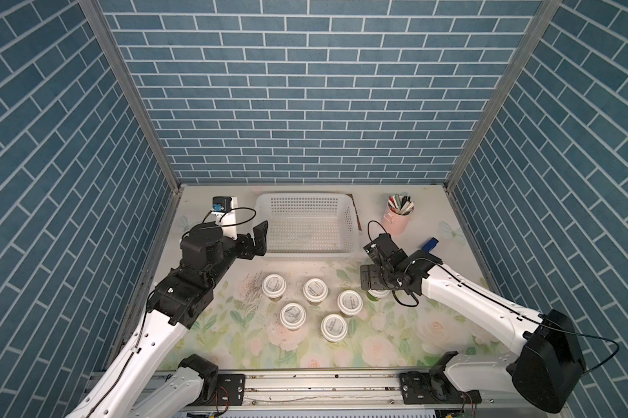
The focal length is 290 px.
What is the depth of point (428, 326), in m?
0.86
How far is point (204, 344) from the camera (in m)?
0.83
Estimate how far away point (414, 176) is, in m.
1.25
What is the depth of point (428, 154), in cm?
115.4
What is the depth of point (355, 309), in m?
0.82
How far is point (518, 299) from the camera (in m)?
0.89
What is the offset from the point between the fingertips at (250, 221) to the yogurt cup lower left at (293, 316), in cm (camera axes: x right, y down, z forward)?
10.0, 27.3, 11.0
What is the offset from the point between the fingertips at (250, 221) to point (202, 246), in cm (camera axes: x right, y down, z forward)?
-4.0, 3.3, -22.6
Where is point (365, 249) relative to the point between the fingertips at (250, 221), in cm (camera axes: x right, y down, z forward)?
27.5, 6.5, -2.2
